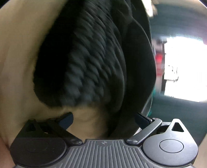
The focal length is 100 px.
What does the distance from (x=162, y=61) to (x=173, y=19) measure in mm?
1077

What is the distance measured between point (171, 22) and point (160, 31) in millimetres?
375

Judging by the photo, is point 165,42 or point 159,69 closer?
point 159,69

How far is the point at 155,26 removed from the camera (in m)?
1.408

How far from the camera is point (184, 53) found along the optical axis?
1.414 m

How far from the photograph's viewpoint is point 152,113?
70.90 inches

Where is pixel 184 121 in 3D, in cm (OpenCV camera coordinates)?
(167.6, 67.3, 146.2)

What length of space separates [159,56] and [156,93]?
74.2 centimetres

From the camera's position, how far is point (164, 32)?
1360mm

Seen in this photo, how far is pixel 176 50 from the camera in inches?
59.03

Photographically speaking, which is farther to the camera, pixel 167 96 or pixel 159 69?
pixel 167 96

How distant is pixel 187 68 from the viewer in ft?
4.784

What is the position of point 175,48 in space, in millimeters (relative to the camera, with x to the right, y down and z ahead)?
(1459, -870, 1487)

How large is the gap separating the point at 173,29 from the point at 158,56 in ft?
2.669

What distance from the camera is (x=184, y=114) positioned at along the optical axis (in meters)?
1.454

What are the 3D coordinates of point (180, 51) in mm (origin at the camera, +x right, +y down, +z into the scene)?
(1568, -797, 1451)

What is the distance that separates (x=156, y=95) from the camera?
1706mm

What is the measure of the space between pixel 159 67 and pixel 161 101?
0.750m

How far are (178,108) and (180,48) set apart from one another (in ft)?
4.146

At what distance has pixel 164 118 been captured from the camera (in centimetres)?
169.8
